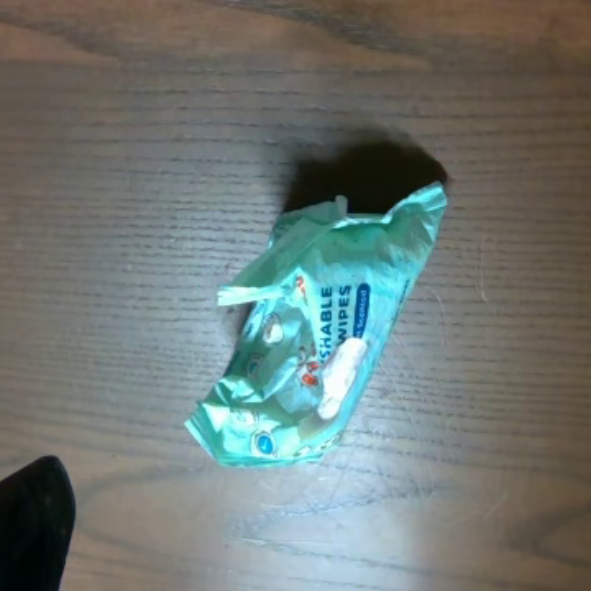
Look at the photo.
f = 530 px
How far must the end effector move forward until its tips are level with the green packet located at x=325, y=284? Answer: approx. 0.077m
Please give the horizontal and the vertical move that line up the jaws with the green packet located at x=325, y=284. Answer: right 0.000m and up 0.006m
